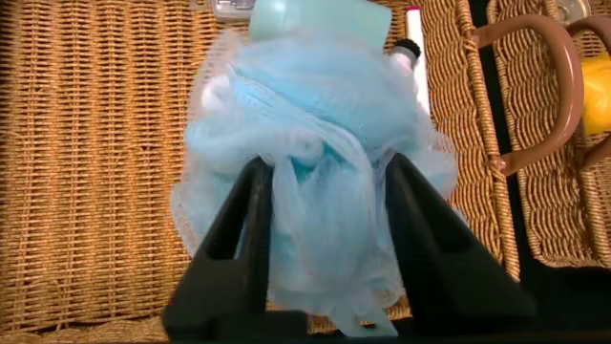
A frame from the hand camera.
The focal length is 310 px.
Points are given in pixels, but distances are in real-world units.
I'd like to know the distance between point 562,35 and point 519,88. 12.3 centimetres or so.
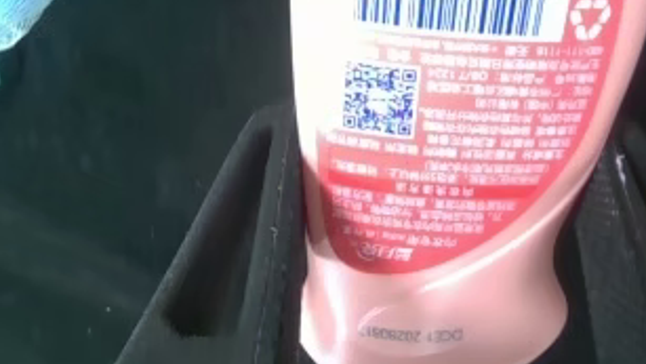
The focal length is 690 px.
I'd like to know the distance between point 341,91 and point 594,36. 3.7 centimetres or so.
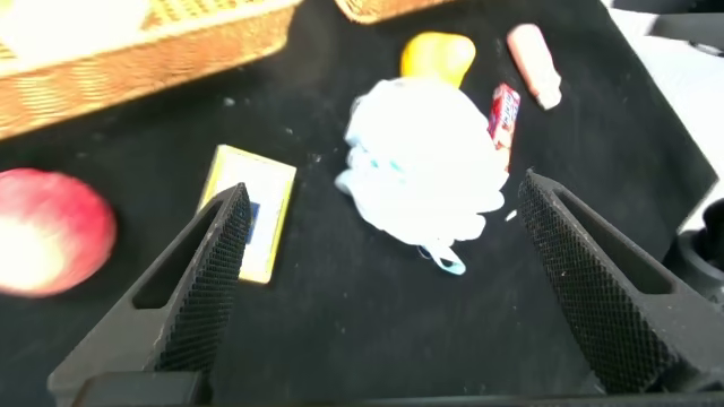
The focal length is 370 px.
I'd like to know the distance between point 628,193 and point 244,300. 54.3 centimetres or so.
